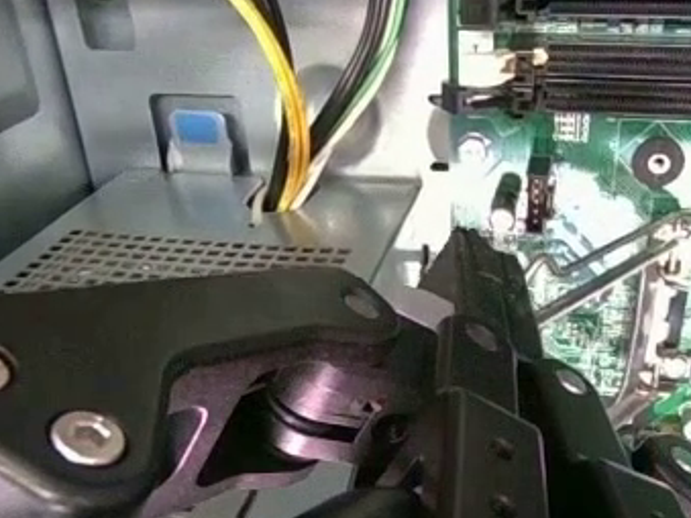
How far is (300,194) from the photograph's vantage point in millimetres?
206

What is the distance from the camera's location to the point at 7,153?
0.22 meters

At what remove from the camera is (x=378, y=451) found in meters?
0.11

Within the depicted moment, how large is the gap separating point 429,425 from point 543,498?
1.8cm

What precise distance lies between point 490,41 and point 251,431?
4.01 inches

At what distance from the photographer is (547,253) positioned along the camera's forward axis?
0.673 feet

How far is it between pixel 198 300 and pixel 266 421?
0.077 ft

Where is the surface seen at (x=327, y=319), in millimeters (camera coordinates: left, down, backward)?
(2, 8, -106)

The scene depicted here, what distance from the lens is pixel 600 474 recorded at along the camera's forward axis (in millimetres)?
95

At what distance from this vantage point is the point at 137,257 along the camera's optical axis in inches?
7.42

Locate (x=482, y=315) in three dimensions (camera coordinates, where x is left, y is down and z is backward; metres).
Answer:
(-0.023, 0.009, -0.132)

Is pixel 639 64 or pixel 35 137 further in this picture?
pixel 35 137

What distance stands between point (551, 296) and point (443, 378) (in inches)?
4.37

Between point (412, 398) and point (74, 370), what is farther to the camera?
point (412, 398)

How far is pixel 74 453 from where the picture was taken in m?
0.07

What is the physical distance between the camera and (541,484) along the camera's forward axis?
88 mm

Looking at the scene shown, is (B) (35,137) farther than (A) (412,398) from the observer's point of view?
Yes

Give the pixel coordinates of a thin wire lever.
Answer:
(606, 272)
